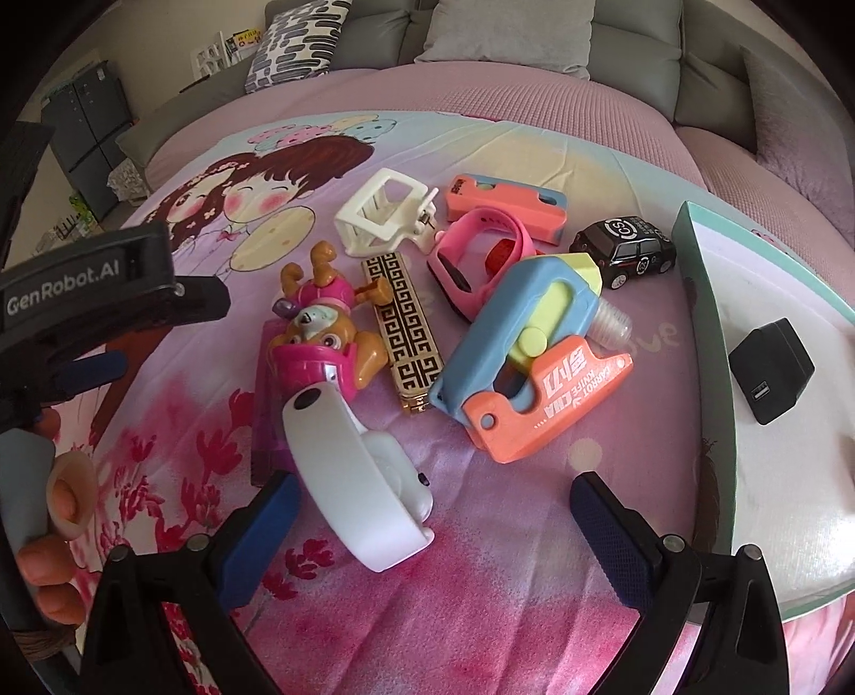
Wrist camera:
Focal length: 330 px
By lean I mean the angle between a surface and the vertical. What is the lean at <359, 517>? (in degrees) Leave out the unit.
63
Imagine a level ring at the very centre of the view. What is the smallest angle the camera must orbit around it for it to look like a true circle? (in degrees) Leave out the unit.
33
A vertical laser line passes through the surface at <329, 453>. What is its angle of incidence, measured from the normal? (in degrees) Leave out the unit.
3
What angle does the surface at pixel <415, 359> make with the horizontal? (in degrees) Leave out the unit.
1
